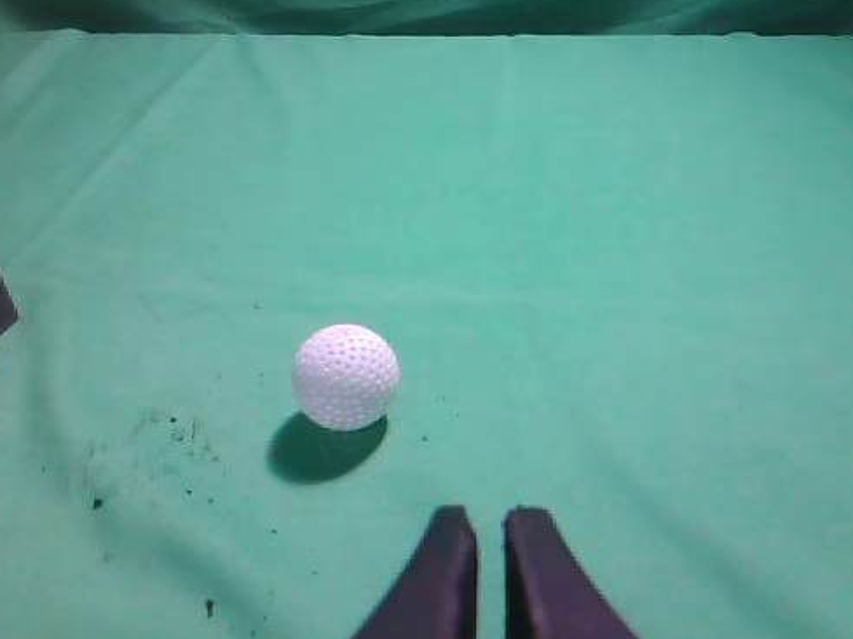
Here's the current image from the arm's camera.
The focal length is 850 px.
**Question:** How wide do my fingers need to spread to hold the ball? (Unit: centimeters) Just the number.
**Answer:** 3.8

**Question:** What's the depth to the ball? (Unit: centimeters) Just the number.
**Answer:** 30.5

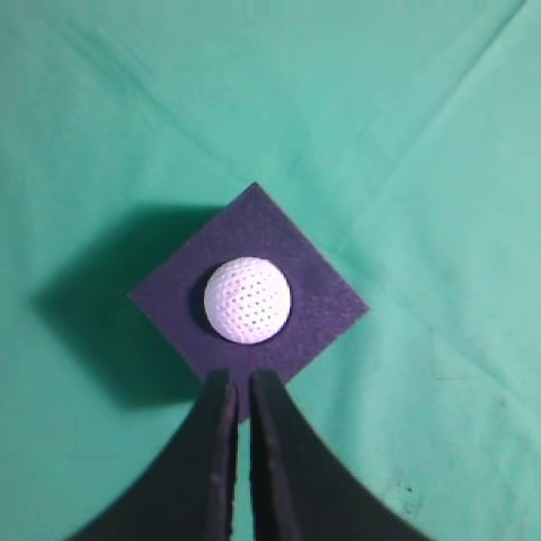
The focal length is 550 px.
**Question:** What's the depth to the ball? (Unit: centimeters) Just the number.
**Answer:** 25.6

